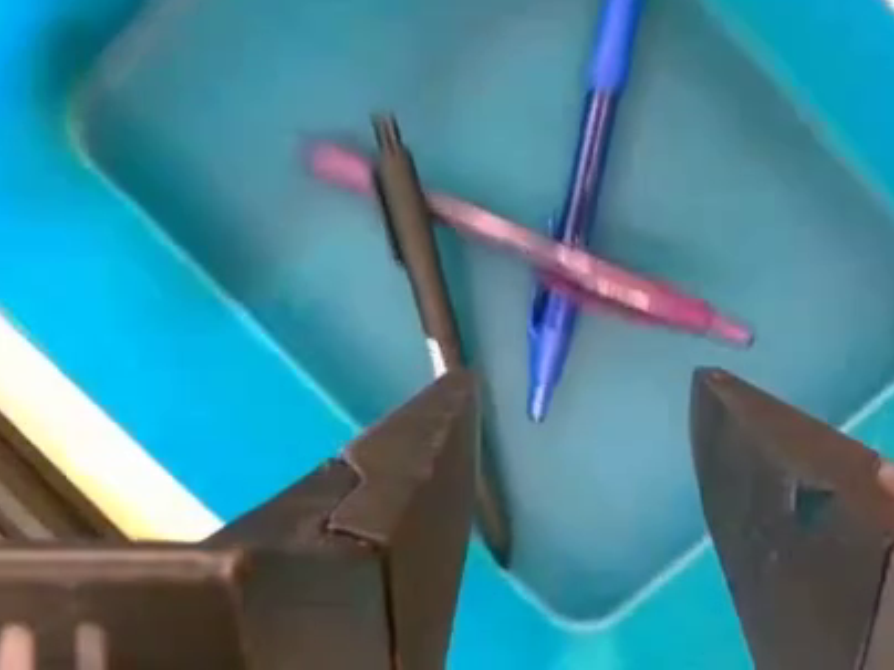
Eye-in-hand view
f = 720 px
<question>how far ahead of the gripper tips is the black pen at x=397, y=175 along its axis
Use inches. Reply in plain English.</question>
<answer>Moving straight along its axis, the tool tip reaches the level of the black pen at x=397, y=175 after 4.2 in.</answer>
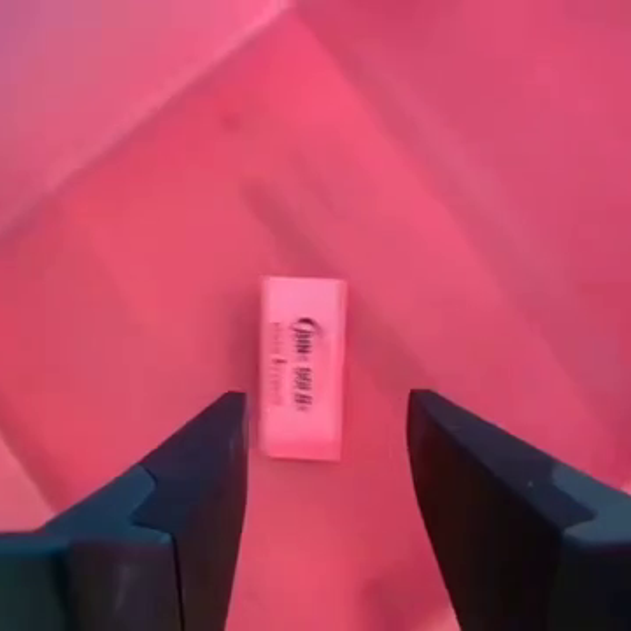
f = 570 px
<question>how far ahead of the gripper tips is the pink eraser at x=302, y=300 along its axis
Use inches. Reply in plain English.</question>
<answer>Moving straight along its axis, the tool tip reaches the level of the pink eraser at x=302, y=300 after 2.0 in.</answer>
